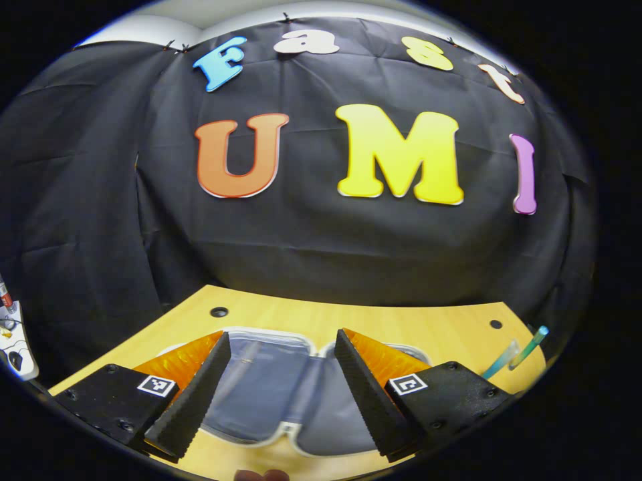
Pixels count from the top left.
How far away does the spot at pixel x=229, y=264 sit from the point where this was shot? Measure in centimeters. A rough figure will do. Roughly 61 cm from the viewpoint.
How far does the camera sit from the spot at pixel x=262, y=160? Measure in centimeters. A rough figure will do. It's about 55 cm away.
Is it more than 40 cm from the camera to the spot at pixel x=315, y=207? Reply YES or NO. YES.
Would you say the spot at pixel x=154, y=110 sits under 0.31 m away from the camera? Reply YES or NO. NO.
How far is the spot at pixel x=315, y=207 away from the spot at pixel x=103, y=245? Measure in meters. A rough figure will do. The distance is about 0.73 m.
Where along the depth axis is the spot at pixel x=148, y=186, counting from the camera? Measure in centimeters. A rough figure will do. 55 cm or so.
